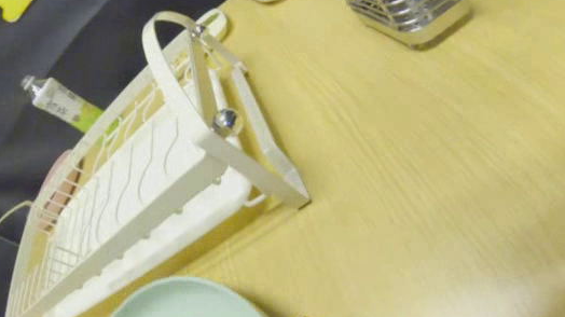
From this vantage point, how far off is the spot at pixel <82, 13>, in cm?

62.4 centimeters

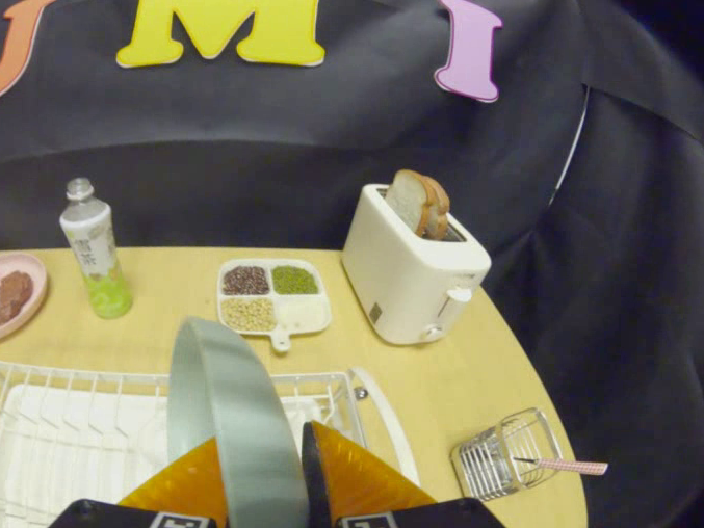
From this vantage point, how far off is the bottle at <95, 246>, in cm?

30.9 centimeters

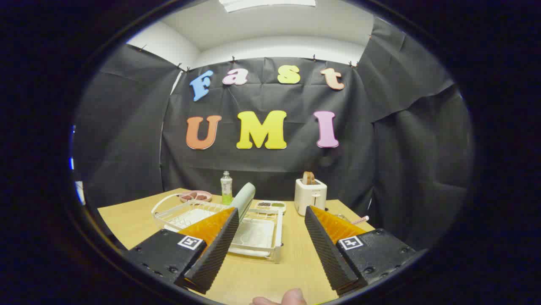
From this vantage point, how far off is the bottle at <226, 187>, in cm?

64.0 centimeters

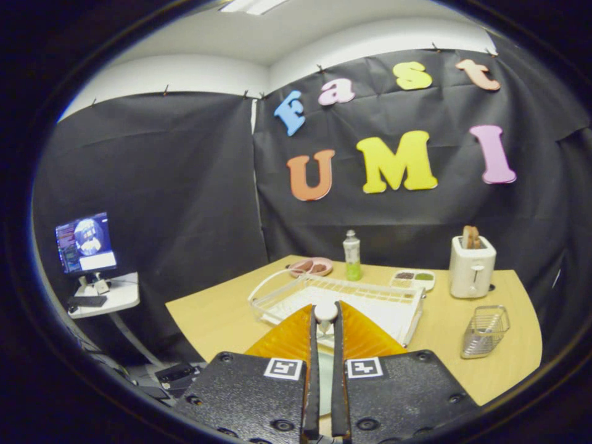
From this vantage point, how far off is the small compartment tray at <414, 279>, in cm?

61.0 centimeters

